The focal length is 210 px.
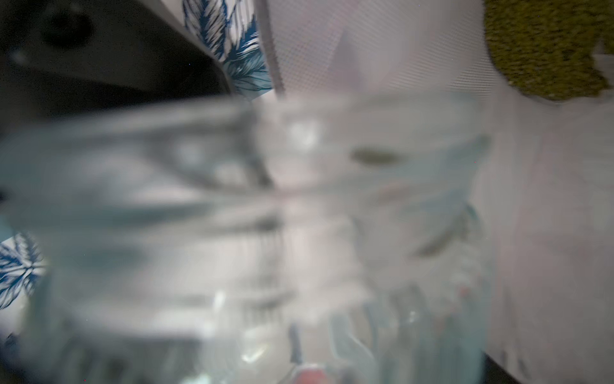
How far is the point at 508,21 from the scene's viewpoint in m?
0.213

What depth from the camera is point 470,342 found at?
0.999 ft

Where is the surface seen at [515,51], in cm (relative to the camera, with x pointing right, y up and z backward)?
(21.4, 13.0, -21.9)

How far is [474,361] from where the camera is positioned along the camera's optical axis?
0.204ft

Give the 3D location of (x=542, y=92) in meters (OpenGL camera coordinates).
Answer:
(0.241, 0.091, -0.218)

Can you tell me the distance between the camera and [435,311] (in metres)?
0.241

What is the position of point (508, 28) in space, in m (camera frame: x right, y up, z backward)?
(0.203, 0.149, -0.215)

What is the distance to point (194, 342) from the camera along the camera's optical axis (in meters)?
0.086

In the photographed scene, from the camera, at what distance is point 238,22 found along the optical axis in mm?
445

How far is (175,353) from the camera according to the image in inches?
2.90

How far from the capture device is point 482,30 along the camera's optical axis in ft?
0.763

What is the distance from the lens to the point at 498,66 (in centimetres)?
23.7

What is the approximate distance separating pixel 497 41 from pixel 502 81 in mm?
42
